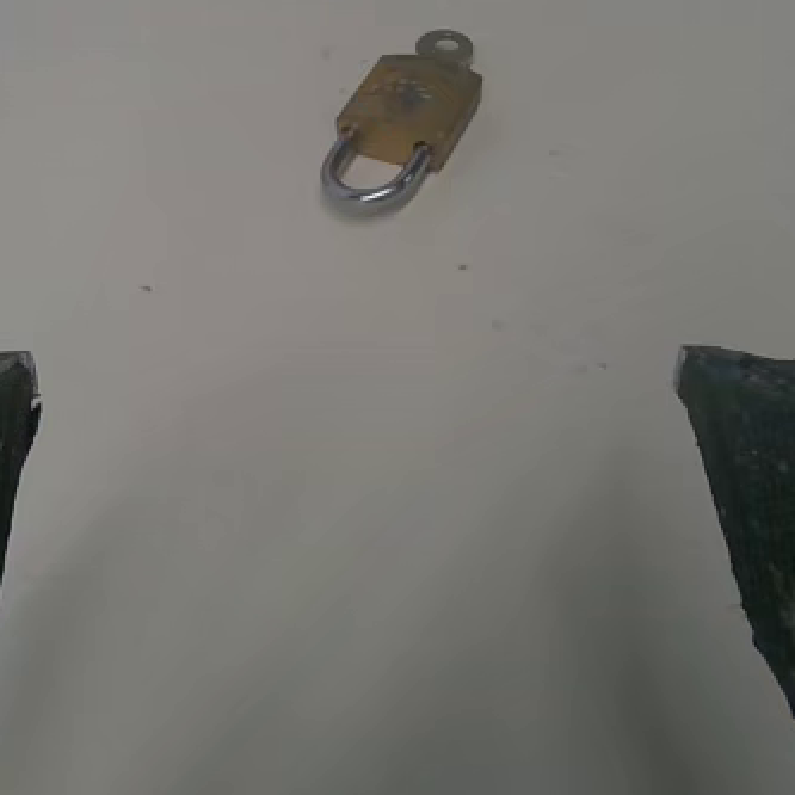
### What's the brass padlock's width? Give it in mm.
22

### How far into the scene is the brass padlock, counting from the camera? Give it in mm.
185

